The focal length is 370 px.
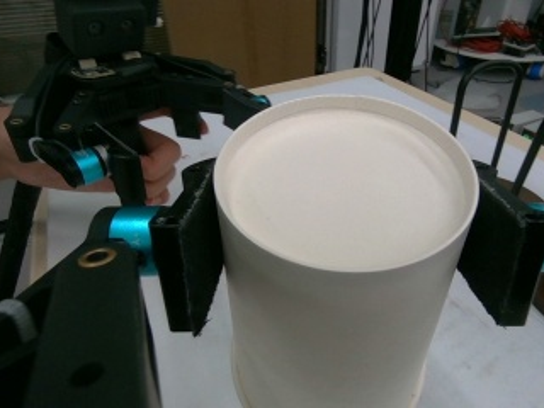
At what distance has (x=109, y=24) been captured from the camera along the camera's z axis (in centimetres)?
21.4

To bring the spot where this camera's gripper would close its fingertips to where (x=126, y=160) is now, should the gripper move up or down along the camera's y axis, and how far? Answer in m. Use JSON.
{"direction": "up", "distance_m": 0.025}

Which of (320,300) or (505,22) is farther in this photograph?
(505,22)

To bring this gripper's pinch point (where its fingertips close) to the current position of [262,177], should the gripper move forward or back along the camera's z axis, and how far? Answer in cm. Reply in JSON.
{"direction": "back", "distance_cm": 2.7}

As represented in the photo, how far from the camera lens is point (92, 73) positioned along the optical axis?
214 millimetres

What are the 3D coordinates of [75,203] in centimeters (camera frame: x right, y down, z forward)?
(-19.5, -0.1, 38.6)

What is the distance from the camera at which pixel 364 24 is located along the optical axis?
120.0cm

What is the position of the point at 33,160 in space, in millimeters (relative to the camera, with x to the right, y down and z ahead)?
(-115, -21, 190)

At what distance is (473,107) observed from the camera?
205.8 centimetres

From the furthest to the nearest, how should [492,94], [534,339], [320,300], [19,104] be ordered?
[492,94], [534,339], [19,104], [320,300]

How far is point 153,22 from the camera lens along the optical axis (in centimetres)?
24.4

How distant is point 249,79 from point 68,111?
1.798m

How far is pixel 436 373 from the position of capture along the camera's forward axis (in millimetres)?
218

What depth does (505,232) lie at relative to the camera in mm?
71

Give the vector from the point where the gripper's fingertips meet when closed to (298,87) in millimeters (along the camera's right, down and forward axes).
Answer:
(28, -211, 537)

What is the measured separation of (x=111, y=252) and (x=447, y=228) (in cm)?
6.5

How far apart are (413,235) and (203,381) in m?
0.199

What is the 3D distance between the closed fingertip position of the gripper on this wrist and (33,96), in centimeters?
17.2

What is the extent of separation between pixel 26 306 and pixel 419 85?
2.623m

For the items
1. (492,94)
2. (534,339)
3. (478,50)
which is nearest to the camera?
(534,339)

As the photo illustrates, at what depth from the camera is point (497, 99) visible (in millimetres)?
2128

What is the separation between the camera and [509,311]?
0.075 meters

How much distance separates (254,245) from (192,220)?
1.6 centimetres

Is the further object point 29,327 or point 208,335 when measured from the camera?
point 208,335

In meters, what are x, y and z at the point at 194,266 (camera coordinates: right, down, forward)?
(-0.016, 0.013, 0.081)

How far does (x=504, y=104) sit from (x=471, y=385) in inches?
92.46

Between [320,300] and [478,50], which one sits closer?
[320,300]
